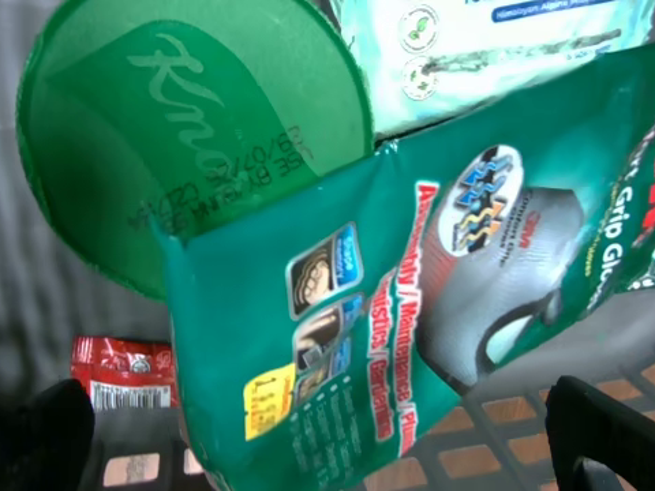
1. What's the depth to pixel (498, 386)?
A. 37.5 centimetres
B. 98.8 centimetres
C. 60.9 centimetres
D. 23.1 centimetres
D
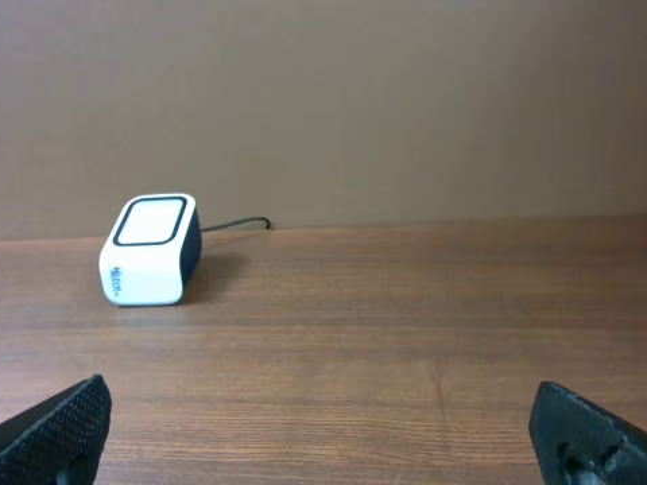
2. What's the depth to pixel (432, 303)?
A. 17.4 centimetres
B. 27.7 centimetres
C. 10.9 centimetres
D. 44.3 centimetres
D
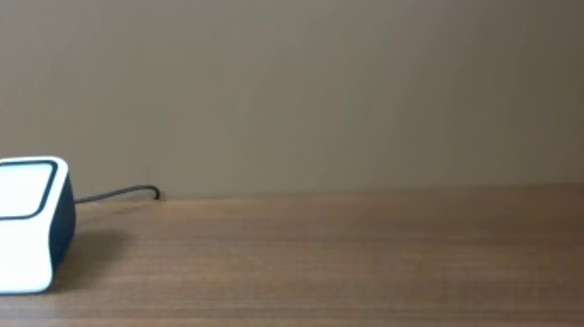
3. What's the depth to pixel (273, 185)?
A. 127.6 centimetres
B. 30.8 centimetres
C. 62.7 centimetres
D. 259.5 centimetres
C
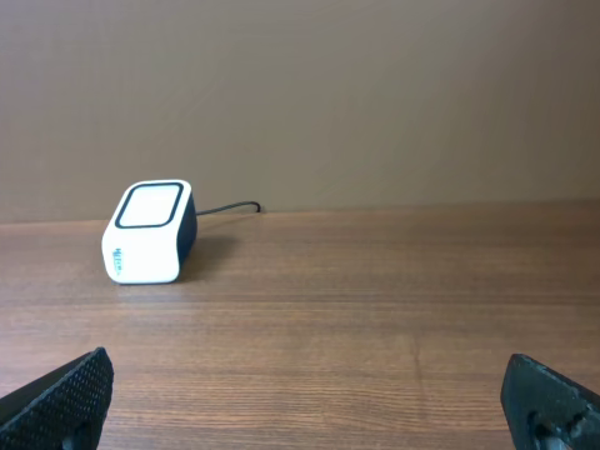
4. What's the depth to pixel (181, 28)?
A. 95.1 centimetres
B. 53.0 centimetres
B
